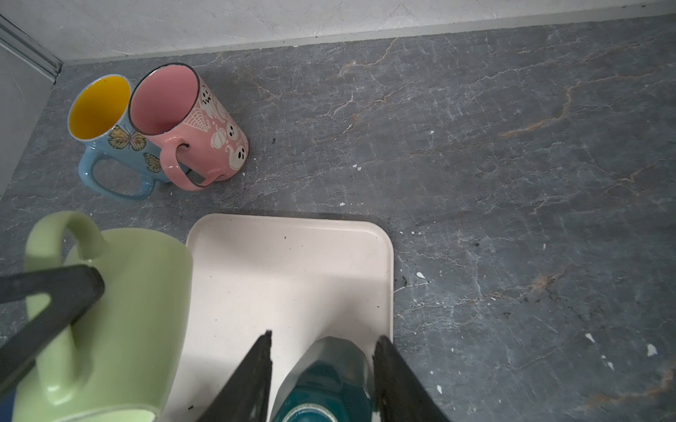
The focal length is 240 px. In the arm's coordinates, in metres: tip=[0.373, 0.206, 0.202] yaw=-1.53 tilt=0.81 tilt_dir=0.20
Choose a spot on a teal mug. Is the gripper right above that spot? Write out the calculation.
Teal mug: at (326, 383)
Where the gripper would land: (353, 317)
Gap right in the image ≈ -0.014 m
Gap up in the image ≈ -0.035 m
Image right, in the arm's axes = (cos(yaw), sin(yaw)) = (cos(-1.53), sin(-1.53)) = (0.041, -0.999)
Image up, in the arm's axes = (-sin(yaw), cos(yaw)) = (0.999, 0.041)
Move = gap right × image right + gap up × image up = -0.014 × (0.041, -0.999) + (-0.035) × (0.999, 0.041) = (-0.036, 0.013) m
Target = tip + move = (0.373, 0.206) + (-0.036, 0.013) = (0.337, 0.219) m
Length of the move = √((-0.036)² + 0.013²) = 0.038 m
Lined up (within 0.02 m)? 0.038 ≥ 0.02, so no
